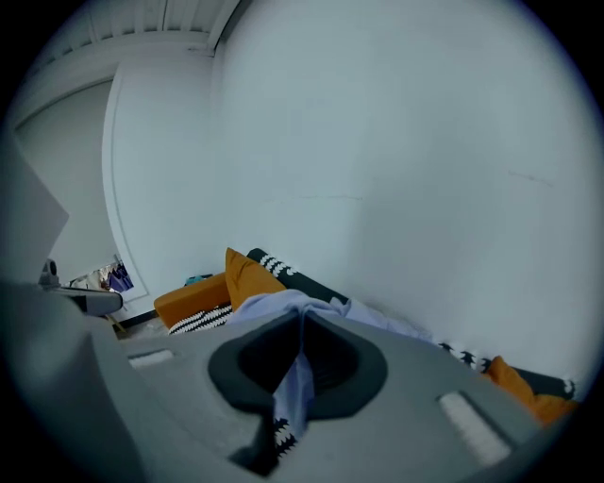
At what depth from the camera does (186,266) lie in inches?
44.25

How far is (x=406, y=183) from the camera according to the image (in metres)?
0.227

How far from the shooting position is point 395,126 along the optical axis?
20.1 cm

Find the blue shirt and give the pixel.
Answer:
(297, 379)

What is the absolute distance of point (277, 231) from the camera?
62.1cm

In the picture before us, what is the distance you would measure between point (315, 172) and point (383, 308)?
16.52 inches

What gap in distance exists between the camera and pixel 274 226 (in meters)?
0.635

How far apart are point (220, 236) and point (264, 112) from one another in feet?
3.892

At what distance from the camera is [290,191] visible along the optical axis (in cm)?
48.9

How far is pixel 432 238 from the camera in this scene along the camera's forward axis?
0.215 meters

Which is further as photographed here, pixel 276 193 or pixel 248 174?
pixel 248 174

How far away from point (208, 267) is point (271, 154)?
1.290m

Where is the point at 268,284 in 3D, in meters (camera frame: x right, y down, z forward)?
(-0.124, 0.156, 0.481)

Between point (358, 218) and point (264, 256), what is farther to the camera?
point (264, 256)

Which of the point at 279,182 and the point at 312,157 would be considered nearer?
the point at 312,157

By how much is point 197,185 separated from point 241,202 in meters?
0.656

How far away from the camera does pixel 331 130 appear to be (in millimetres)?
304

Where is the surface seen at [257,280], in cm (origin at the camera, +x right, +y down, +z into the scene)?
(-18.1, 15.7, 52.8)
